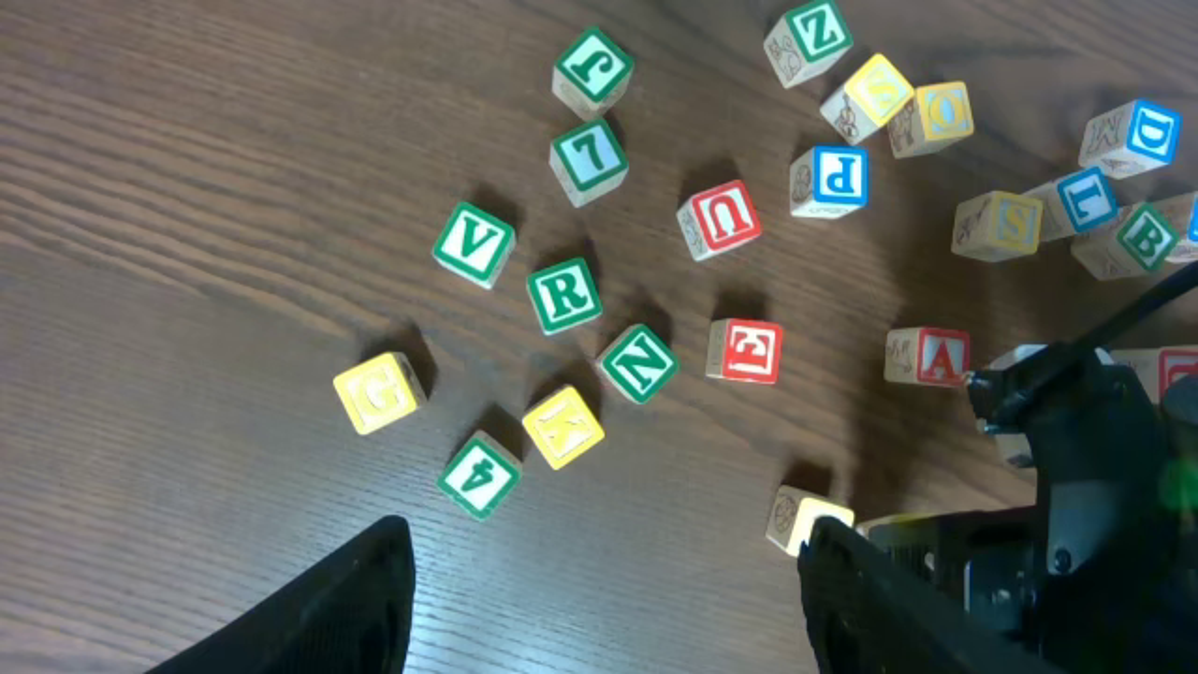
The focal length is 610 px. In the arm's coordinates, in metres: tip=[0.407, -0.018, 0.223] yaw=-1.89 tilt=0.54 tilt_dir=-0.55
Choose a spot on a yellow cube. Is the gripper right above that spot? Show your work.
Yellow cube: pixel (564, 427)
Spot straight below the gripper: (543, 435)
Offset right in the image ≈ 0.009 m
Offset up in the image ≈ 0.004 m
Image right, in the arm's axes = (cos(yaw), sin(yaw)) = (cos(-1.89), sin(-1.89)) = (-0.314, -0.949)
Image up, in the arm's axes = (-sin(yaw), cos(yaw)) = (0.949, -0.314)
Move = offset right × image right + offset up × image up = 0.009 × (-0.314, -0.949) + 0.004 × (0.949, -0.314) = (0.001, -0.010) m
Target = tip + move = (0.407, -0.018) + (0.001, -0.010) = (0.408, -0.028) m
Length of the move = √(0.001² + (-0.010)²) = 0.010 m
Lined up (within 0.02 m)? 0.010 < 0.02, so yes
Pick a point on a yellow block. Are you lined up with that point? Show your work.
Yellow block: pixel (880, 90)
Spot straight below the gripper: (543, 435)
Offset right in the image ≈ 0.174 m
Offset up in the image ≈ 0.181 m
Image right, in the arm's axes = (cos(yaw), sin(yaw)) = (cos(-1.89), sin(-1.89)) = (-0.314, -0.949)
Image up, in the arm's axes = (-sin(yaw), cos(yaw)) = (0.949, -0.314)
Move = offset right × image right + offset up × image up = 0.174 × (-0.314, -0.949) + 0.181 × (0.949, -0.314) = (0.117, -0.222) m
Target = tip + move = (0.407, -0.018) + (0.117, -0.222) = (0.524, -0.240) m
Length of the move = √(0.117² + (-0.222)²) = 0.251 m
Lined up (within 0.02 m)? 0.251 ≥ 0.02, so no
